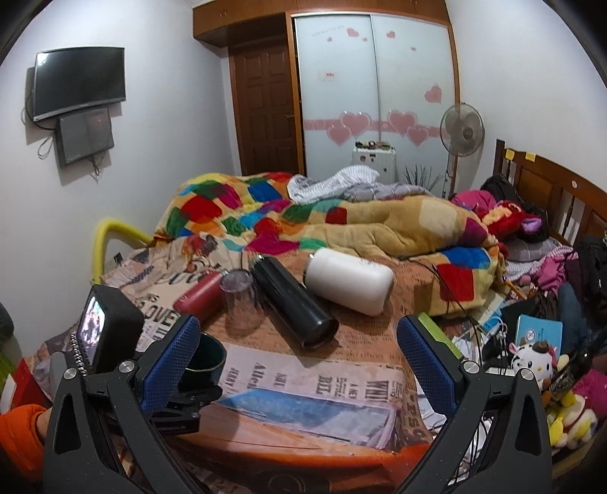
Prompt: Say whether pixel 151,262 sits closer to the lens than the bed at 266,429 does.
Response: No

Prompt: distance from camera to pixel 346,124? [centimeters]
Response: Depth: 182.0 cm.

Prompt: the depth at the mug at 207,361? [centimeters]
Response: I'd say 25.1 cm.

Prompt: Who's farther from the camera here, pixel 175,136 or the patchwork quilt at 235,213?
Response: Pixel 175,136 lies farther out.

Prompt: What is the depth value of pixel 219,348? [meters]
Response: Close to 0.238 m.

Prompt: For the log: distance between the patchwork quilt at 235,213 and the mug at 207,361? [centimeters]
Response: Around 75.2 cm, point to point.

